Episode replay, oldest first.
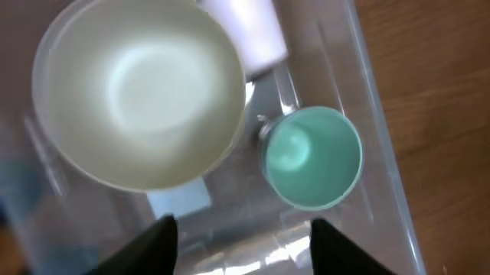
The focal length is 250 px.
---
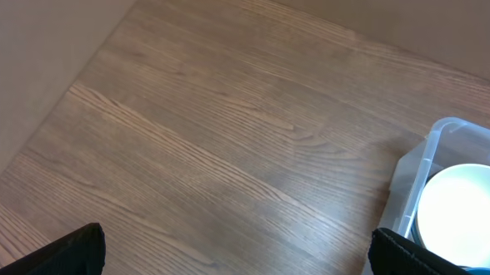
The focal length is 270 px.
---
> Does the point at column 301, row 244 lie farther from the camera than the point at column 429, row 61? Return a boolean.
False
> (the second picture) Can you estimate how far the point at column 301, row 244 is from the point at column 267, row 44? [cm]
Somewhere around 40cm.
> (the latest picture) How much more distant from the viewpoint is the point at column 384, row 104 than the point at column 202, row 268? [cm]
It's 7cm farther away.
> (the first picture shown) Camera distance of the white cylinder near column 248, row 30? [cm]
It's 23cm away.
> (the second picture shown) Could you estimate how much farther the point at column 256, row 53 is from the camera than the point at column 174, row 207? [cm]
I'd say 9cm.
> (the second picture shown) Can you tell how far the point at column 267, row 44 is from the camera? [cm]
Around 58cm.
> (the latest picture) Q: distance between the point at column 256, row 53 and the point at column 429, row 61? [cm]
They're about 35cm apart.
